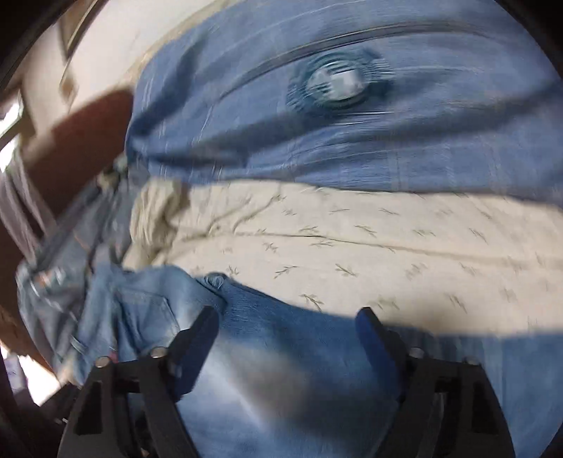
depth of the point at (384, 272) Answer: 19.9 centimeters
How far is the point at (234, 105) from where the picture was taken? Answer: 29.5 centimeters
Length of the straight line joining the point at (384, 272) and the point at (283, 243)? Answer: 12.8 centimeters
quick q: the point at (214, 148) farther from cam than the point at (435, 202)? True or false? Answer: true
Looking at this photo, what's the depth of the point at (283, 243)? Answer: 27.0 centimeters
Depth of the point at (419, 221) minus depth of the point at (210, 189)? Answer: -15.2 centimeters
